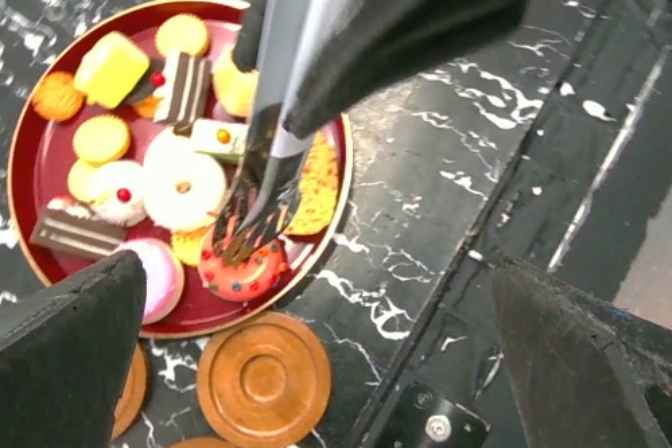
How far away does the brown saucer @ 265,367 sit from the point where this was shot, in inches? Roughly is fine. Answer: The brown saucer @ 265,367 sits about 19 inches away.
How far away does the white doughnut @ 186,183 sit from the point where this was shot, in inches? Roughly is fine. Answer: The white doughnut @ 186,183 sits about 19 inches away.
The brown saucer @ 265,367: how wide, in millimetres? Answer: roughly 107 millimetres
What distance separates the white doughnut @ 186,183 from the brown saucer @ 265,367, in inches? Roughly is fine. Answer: Best guess: 7 inches.
